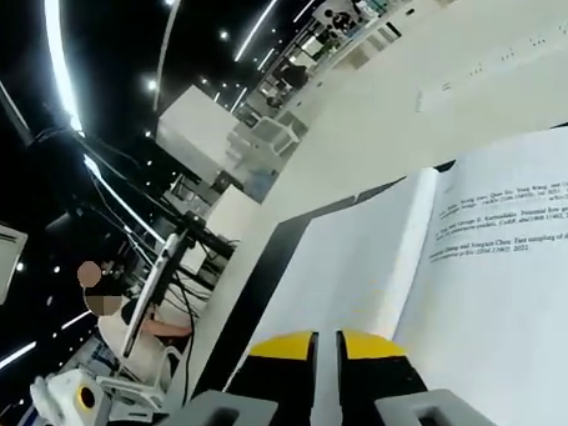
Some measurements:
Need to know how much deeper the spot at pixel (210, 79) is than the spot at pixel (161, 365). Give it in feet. The range offset of the spot at pixel (210, 79) beyond the spot at pixel (161, 365) is 11 feet.
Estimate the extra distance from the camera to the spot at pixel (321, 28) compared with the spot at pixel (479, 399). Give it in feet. Depth-wise, the spot at pixel (321, 28) exceeds the spot at pixel (479, 399) by 13 feet.
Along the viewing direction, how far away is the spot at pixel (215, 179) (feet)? Measured from the camera, the spot at pixel (215, 179) is 15 feet away.
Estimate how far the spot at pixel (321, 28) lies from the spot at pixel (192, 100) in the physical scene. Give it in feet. The distance from the spot at pixel (192, 100) to the spot at pixel (321, 28) is 9 feet.
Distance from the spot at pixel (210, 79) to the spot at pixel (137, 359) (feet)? The direct distance between the spot at pixel (137, 359) and the spot at pixel (210, 79) works out to 16 feet.
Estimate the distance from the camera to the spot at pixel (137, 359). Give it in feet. The distance between the lens and the spot at pixel (137, 359) is 4 feet.
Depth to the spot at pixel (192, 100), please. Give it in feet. Seen from the camera, the spot at pixel (192, 100) lies at a depth of 14 feet.
